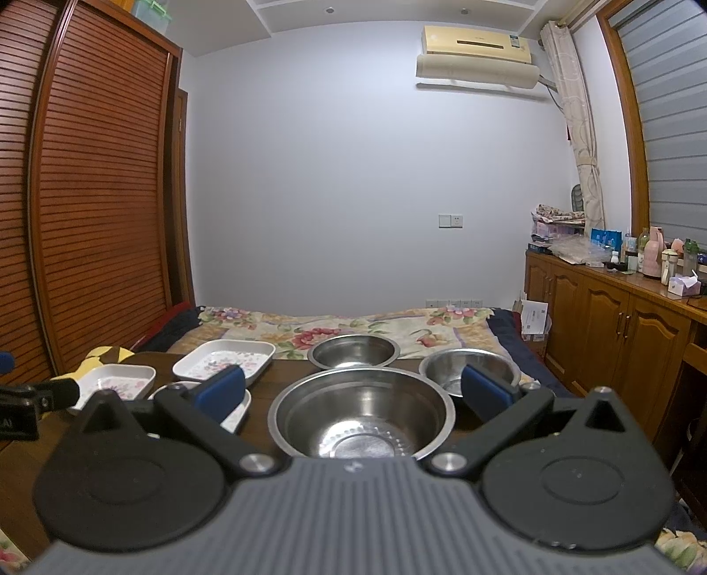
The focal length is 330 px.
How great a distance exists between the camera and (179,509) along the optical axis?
3.9cm

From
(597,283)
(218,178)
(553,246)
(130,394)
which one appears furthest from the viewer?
(218,178)

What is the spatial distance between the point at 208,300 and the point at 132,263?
1.352 meters

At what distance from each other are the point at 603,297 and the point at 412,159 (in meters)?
1.470

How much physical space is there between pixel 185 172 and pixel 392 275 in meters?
1.771

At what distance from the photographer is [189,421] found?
6.9 centimetres

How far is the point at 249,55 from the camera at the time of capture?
1.935 m

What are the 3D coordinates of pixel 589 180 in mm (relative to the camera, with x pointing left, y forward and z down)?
(-1471, 1594, -706)

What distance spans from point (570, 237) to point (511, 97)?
111.4cm

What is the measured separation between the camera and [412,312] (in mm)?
1543

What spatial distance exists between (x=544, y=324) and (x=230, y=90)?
2751mm

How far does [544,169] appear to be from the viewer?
197.6cm

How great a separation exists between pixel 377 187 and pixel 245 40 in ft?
5.385

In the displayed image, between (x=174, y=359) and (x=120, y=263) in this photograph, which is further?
(x=120, y=263)

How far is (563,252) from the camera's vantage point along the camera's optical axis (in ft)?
5.255

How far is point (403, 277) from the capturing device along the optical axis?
2.242 m

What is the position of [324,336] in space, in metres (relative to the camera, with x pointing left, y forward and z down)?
(0.132, 1.352, 0.184)

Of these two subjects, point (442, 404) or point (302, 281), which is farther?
point (302, 281)

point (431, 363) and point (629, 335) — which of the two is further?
point (629, 335)

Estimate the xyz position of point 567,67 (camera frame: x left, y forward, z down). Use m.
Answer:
(-1.411, 1.453, -1.508)

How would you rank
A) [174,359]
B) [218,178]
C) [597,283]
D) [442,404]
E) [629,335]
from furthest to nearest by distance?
[218,178], [597,283], [629,335], [174,359], [442,404]

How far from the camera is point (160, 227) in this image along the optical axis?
1.236m

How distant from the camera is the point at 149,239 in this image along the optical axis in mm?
1179
